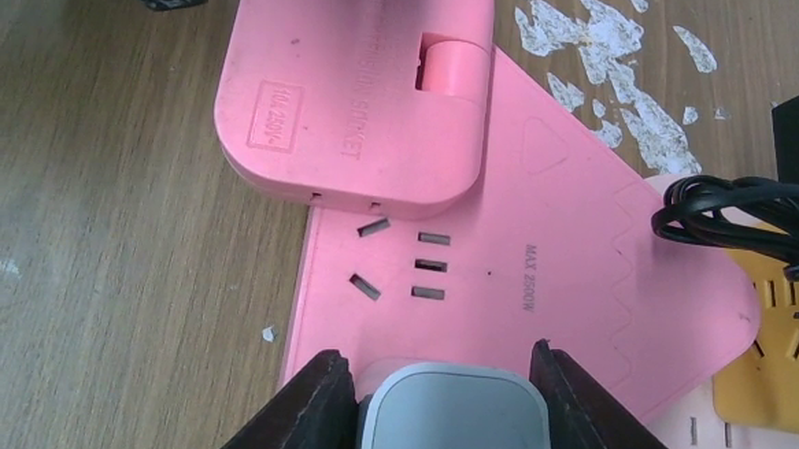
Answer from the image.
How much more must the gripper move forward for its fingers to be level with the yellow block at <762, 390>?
33 millimeters
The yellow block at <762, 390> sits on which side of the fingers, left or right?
right
